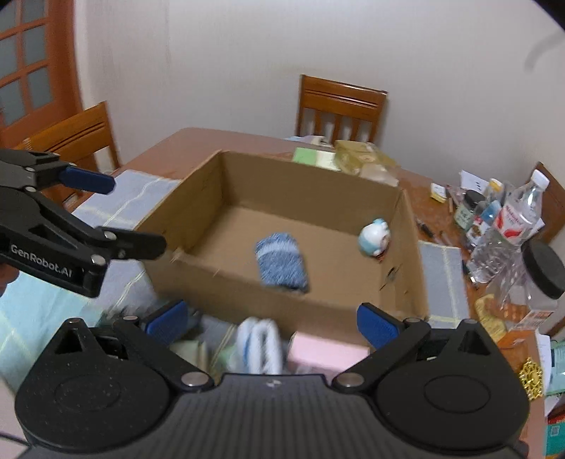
| the point at (x=460, y=210) camera range (centimeters) | 45.2 |
| the point at (x=114, y=121) distance from lens (centimeters) | 149.2 |
| line length the point at (x=431, y=186) to the point at (x=123, y=286) (centimeters) | 69.9 |
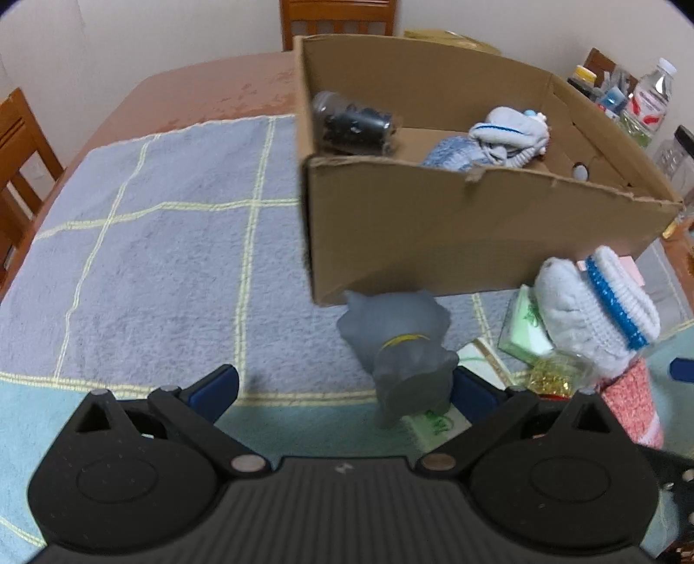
| the point at (x=368, y=245) camera range (centimeters) | 14.9 |
| the point at (x=158, y=222) distance from lens (centimeters) | 23.1 |
| line length the point at (x=181, y=257) to the point at (x=70, y=281) (centimeters) | 11.2 |
